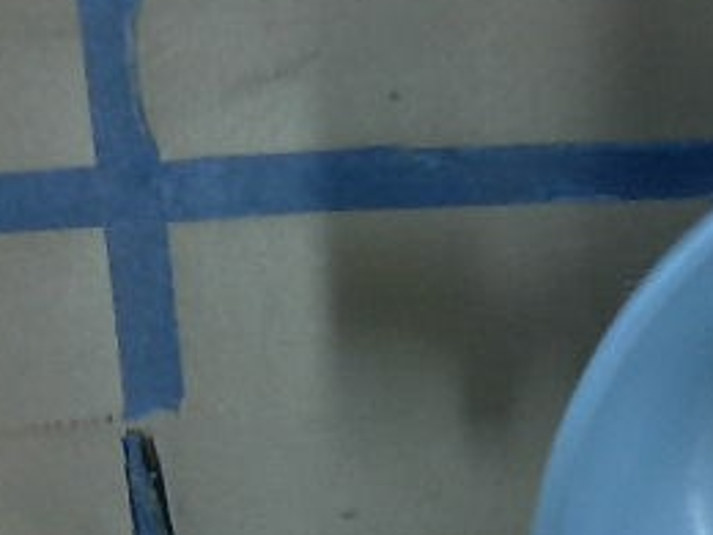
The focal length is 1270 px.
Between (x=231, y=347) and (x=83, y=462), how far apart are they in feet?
0.11

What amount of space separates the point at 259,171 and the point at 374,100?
22 mm

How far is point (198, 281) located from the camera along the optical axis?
0.22 meters

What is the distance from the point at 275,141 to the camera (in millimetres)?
212

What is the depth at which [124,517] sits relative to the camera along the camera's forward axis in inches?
8.99

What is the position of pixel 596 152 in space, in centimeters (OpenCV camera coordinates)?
(3.9, -1.9, 20.6)

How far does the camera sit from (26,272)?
0.22m

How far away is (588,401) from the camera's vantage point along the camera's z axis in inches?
6.09

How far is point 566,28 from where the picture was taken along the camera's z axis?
0.20 m

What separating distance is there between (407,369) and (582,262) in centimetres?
3.5

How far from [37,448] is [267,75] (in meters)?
0.07

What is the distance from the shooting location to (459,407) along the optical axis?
218 millimetres

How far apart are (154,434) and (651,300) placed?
10.4 cm

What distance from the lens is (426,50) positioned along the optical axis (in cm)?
20.6

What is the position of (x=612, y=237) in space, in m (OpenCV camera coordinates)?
(0.043, -0.005, 0.209)

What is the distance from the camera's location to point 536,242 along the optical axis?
0.21 meters

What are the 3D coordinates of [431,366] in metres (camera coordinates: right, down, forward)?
(0.013, 0.017, 0.217)
